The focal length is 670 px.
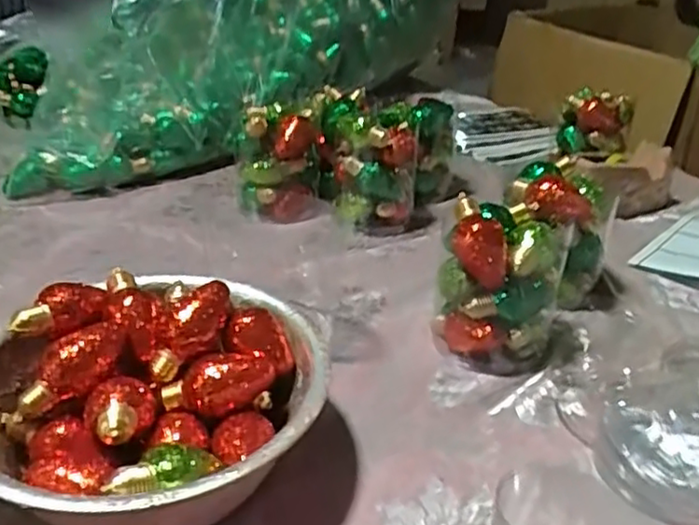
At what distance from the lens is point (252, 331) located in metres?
0.579

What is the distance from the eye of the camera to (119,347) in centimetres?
54.4

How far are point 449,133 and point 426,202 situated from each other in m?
0.138

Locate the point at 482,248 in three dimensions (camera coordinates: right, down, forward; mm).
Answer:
(133, -14, 668)

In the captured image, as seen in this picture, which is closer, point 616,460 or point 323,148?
point 616,460

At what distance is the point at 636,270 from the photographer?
94.0 centimetres

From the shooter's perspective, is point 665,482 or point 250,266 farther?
point 250,266

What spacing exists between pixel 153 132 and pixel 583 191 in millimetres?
806

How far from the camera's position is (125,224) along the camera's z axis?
3.275 feet

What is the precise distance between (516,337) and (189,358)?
33.9cm

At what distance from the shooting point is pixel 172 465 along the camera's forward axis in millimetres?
465

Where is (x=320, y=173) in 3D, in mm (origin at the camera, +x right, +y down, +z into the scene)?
(-46, -143, 1071)

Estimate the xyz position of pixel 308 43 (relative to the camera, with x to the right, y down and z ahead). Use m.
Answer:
(-0.094, -0.501, 1.526)

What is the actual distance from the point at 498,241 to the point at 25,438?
1.498 ft

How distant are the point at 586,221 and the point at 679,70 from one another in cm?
126.3

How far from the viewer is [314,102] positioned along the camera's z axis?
1.090 metres

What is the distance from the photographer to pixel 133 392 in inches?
20.68

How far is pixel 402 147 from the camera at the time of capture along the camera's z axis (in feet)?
3.218

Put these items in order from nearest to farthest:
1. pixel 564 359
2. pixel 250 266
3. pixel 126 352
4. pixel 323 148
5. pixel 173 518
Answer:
pixel 173 518
pixel 126 352
pixel 564 359
pixel 250 266
pixel 323 148

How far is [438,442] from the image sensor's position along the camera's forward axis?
0.611 meters

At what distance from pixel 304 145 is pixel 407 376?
488 mm

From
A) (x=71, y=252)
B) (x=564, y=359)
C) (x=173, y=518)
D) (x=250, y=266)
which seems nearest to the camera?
(x=173, y=518)

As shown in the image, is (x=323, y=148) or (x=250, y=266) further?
(x=323, y=148)
